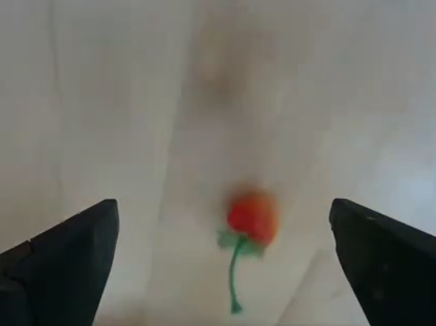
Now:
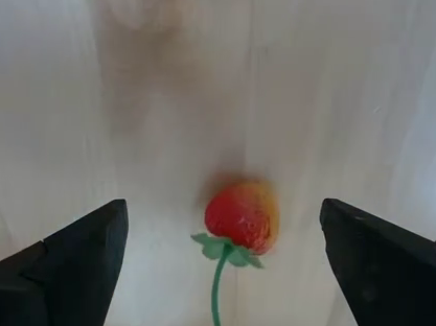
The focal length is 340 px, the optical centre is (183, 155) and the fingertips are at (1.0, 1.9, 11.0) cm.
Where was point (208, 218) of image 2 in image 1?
[229, 218]
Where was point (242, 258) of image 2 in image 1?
[251, 250]
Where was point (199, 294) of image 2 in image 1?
[207, 275]
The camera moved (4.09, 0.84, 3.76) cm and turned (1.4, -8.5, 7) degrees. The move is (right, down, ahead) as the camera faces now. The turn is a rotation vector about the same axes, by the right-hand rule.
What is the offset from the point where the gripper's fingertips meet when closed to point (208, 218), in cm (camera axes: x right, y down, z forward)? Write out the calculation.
In image 1: (229, 218)
Lens distortion: small
Corrected for the turn = (229, 218) rotated by (-1.4, 8.5, -7) degrees = (290, 219)
Disparity in x = 290 - 208 = 82 px
Pixels from centre = 290 - 183 = 107 px
Depth = (focal length · move right - pixels from centre · move ahead) / disparity = (340 · 4.09 - 107 · 3.76) / 82 = (1390.6 - 402.32) / 82 = 988.28 / 82 = 12.1 cm
Right of the camera = (x - centre x) · depth / focal length = (208 - 183) · 12.1 / 340 = 0.9 cm
Down from the camera = (y - centre y) · depth / focal length = (218 - 155) · 12.1 / 340 = 2.2 cm
Offset = (right, down, depth) - fingertips = (0.9, 2.2, 12.1) - (1.0, 1.9, 11.0) = (-0.1, 0.3, 1.1) cm
Is that point where the fingertips would close? maybe
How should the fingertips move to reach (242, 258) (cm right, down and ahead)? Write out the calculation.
In image 1: (251, 250)
Lens distortion: small
Corrected for the turn = (251, 250) rotated by (-1.4, 8.5, -7) degrees = (318, 251)
Disparity in x = 318 - 242 = 76 px
Pixels from centre = 318 - 183 = 135 px
Depth = (focal length · move right - pixels from centre · move ahead) / disparity = (340 · 4.09 - 135 · 3.76) / 76 = (1390.6 - 507.6) / 76 = 883 / 76 = 11.6 cm
Right of the camera = (x - centre x) · depth / focal length = (242 - 183) · 11.6 / 340 = 2.0 cm
Down from the camera = (y - centre y) · depth / focal length = (258 - 155) · 11.6 / 340 = 3.5 cm
Offset = (right, down, depth) - fingertips = (2.0, 3.5, 11.6) - (1.0, 1.9, 11.0) = (1.0, 1.6, 0.6) cm
Is that point where the fingertips would close? maybe
